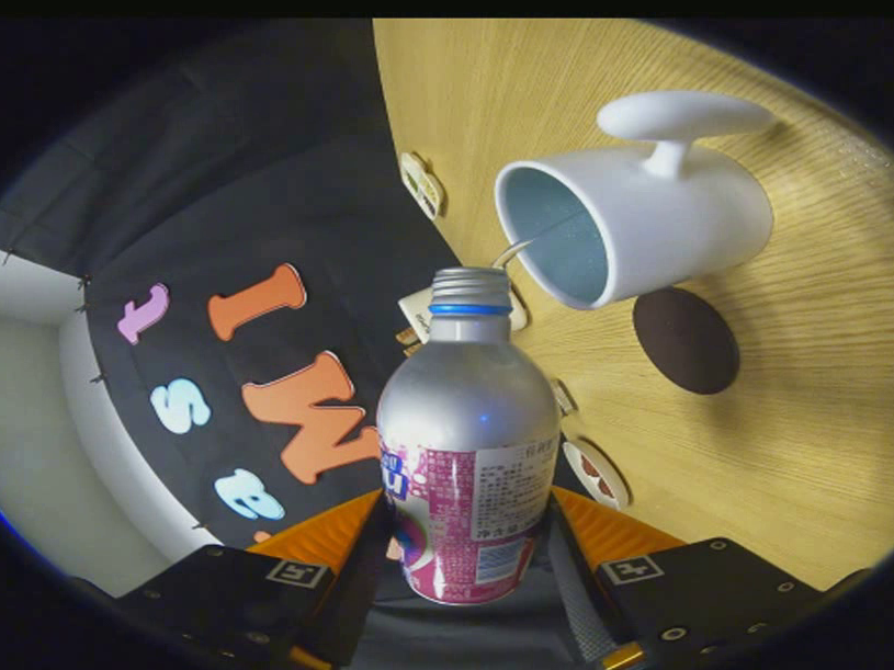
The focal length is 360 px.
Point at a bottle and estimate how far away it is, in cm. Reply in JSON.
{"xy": [467, 410], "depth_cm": 10.2}
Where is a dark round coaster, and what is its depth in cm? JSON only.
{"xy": [681, 328], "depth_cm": 21.2}
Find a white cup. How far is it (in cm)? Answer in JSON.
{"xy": [657, 213], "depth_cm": 10.0}
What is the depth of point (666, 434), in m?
0.310
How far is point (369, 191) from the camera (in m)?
0.804
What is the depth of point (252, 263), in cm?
80.7
